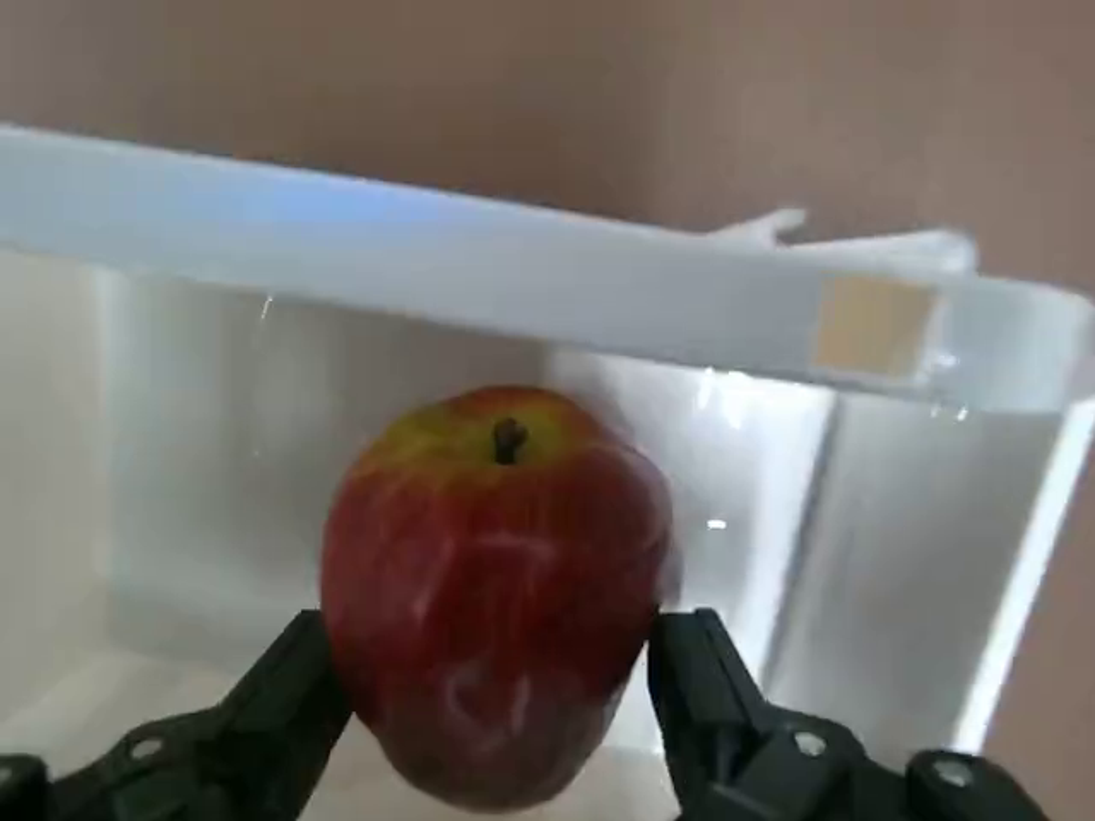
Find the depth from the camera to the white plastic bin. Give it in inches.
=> About 7 inches
